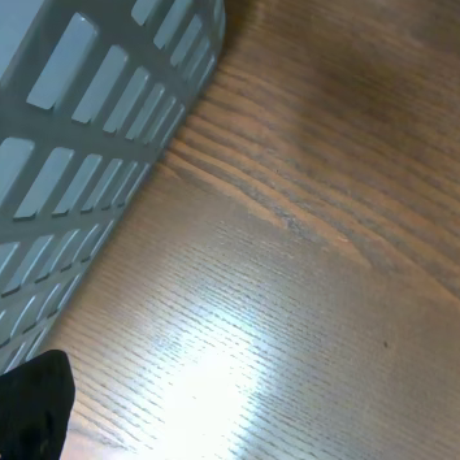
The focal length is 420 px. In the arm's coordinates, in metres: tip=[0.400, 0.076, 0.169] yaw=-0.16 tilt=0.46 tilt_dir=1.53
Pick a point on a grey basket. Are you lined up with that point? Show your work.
Grey basket: pixel (27, 89)
Going straight down, the gripper lands at: (286, 278)
Error right in the picture: about -0.068 m
Error up in the picture: about 0.071 m
Picture right, in the arm's axes = (cos(yaw), sin(yaw)) = (cos(-0.16), sin(-0.16)) = (0.987, -0.159)
Picture up, in the arm's axes = (-sin(yaw), cos(yaw)) = (0.159, 0.987)
Move = error right * picture right + error up * picture up = -0.068 * (0.987, -0.159) + 0.071 * (0.159, 0.987) = (-0.056, 0.081) m
New position = tip + move = (0.400, 0.076) + (-0.056, 0.081) = (0.344, 0.157) m
Length of the move = sqrt((-0.056)^2 + 0.081^2) = 0.098 m
Lined up (within 0.02 m)? 0.098 >= 0.02, so no
